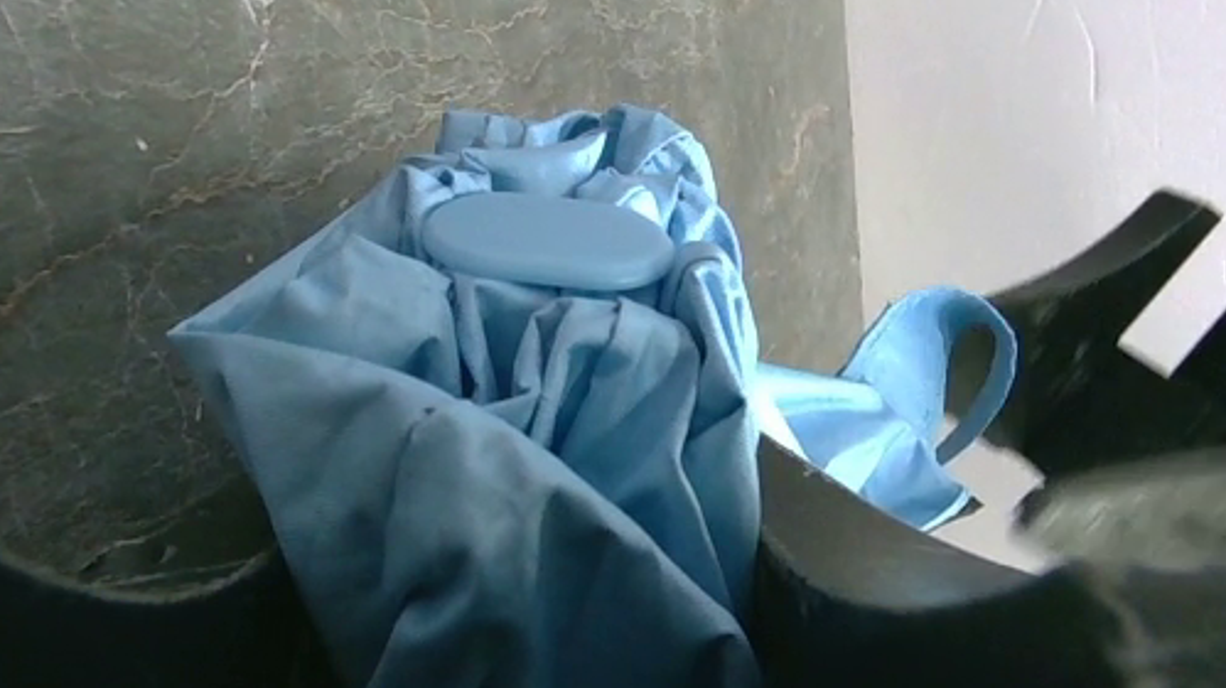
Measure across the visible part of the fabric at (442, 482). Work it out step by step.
Physical span ≈ 4.3 cm
Opposite edges: (262, 492), (753, 466)
Span in the image = √((753 - 262)² + (492 - 466)²) = 492 px
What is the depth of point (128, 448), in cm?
15.0
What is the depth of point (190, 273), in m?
0.162
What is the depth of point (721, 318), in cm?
9.1
